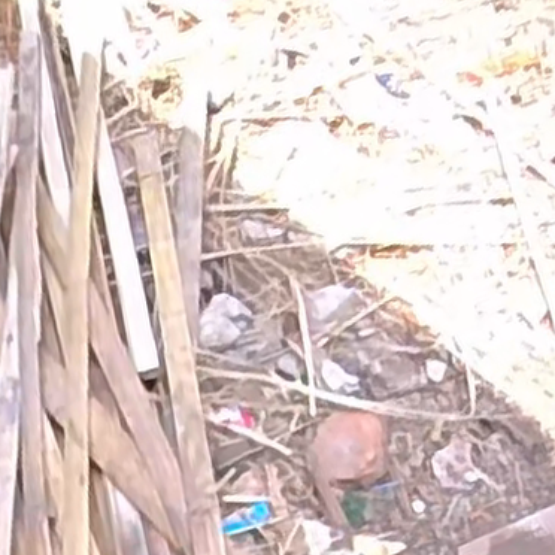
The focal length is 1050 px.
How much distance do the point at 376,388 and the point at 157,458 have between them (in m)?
0.211

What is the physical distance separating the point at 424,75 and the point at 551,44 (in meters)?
0.159

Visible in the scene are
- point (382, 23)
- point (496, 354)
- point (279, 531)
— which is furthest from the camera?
point (382, 23)

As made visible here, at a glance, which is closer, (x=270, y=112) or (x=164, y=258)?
(x=164, y=258)

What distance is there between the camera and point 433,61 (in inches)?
46.96

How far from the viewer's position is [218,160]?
3.540ft

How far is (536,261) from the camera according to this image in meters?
1.019

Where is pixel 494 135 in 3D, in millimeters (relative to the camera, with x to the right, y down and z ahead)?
(230, -150, 1133)

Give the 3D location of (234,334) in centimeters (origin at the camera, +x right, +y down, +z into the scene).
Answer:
(-3.9, 5.2, 95.3)

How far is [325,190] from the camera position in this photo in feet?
3.506

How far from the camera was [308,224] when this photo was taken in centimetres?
104.4

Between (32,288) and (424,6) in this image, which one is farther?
(424,6)

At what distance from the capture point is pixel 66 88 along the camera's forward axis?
114.6 centimetres

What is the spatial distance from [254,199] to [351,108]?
0.524 ft

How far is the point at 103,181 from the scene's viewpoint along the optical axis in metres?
1.061

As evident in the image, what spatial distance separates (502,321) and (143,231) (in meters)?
0.348

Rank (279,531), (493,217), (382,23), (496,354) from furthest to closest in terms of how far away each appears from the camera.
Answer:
(382,23) > (493,217) > (496,354) > (279,531)

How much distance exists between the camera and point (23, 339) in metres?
0.902

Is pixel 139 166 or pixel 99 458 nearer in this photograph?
pixel 99 458

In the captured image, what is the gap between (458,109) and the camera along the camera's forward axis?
1.149 metres

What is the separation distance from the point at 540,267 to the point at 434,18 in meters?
0.374

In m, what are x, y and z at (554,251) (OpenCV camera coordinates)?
(0.268, -0.025, 1.028)

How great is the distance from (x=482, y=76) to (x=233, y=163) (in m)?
0.304
